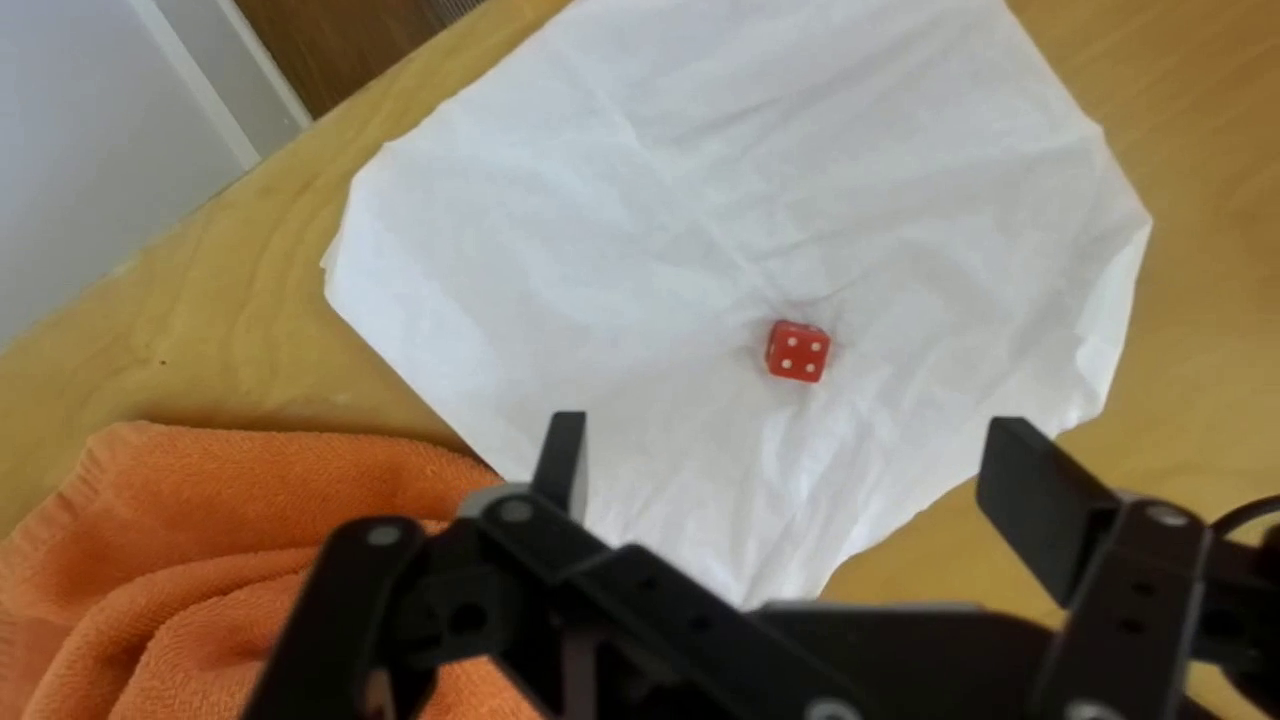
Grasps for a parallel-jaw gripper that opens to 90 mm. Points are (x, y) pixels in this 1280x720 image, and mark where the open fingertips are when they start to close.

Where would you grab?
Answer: [[731, 334], [854, 362]]

